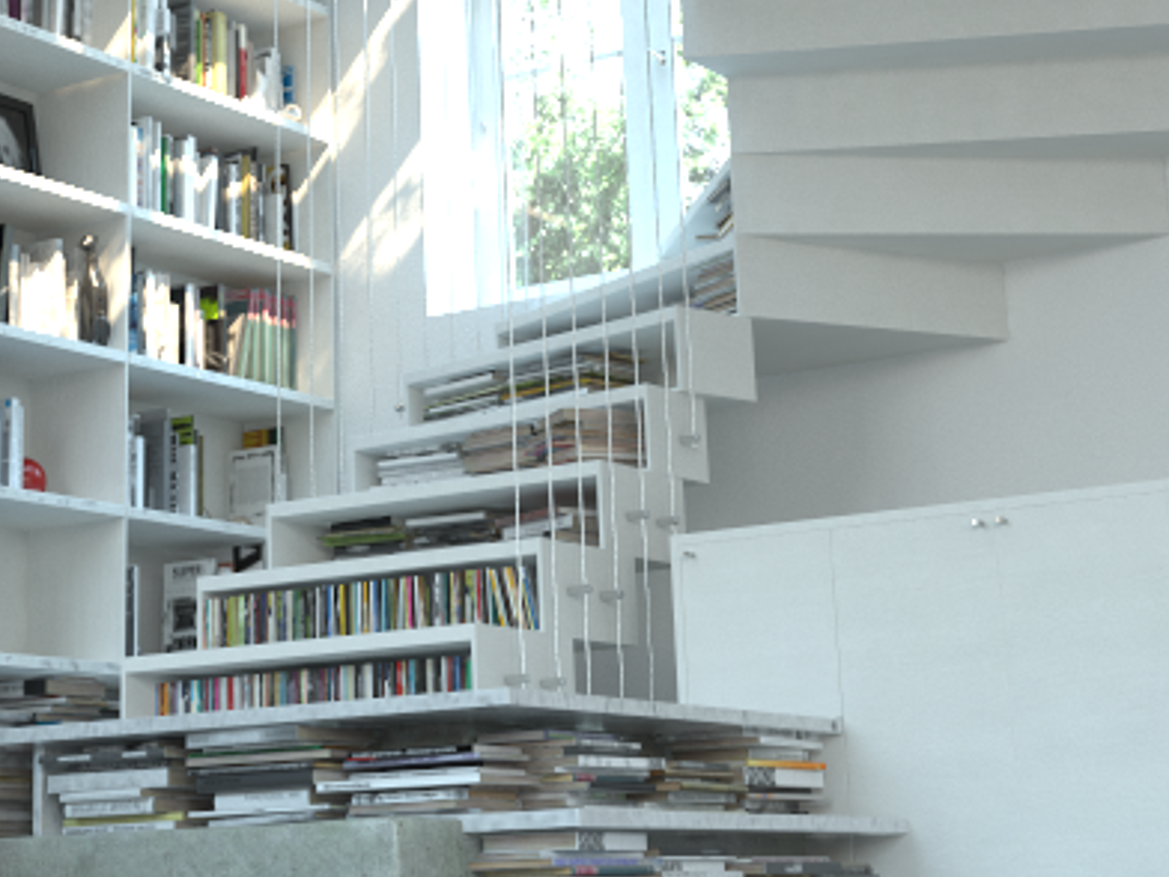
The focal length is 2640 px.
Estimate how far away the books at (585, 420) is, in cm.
554.6
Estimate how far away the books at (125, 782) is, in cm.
437.8
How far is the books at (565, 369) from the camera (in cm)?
588.7
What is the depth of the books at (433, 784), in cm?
406.0
